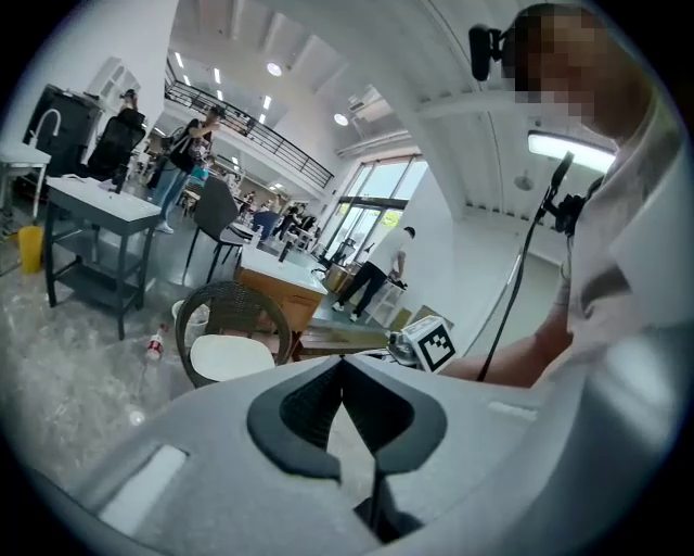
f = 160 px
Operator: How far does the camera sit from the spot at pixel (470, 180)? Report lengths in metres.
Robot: About 1.840 metres.
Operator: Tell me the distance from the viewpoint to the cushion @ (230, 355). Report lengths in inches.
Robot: Approximately 25.3 inches.
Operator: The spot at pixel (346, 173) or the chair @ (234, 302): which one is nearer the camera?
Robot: I'd say the chair @ (234, 302).
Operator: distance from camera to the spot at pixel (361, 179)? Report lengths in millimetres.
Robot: I'd estimate 5633 millimetres.
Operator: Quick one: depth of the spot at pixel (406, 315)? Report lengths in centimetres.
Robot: Roughly 278.9 centimetres from the viewpoint.
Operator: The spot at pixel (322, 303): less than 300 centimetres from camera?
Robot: Yes
